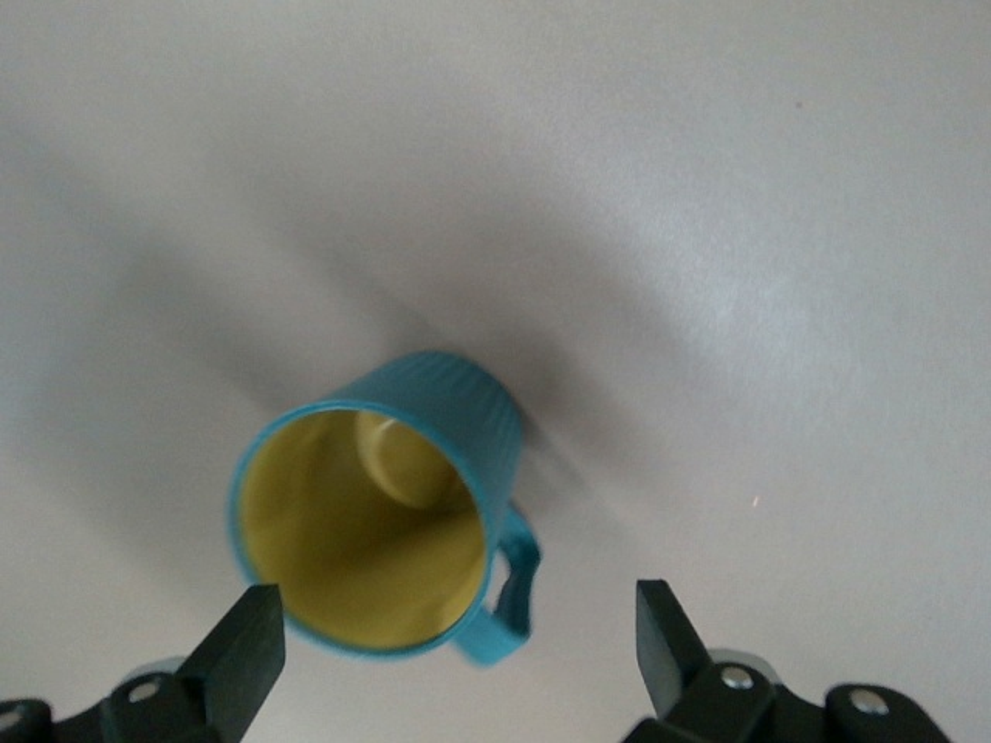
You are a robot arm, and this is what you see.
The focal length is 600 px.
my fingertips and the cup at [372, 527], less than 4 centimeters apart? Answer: No.
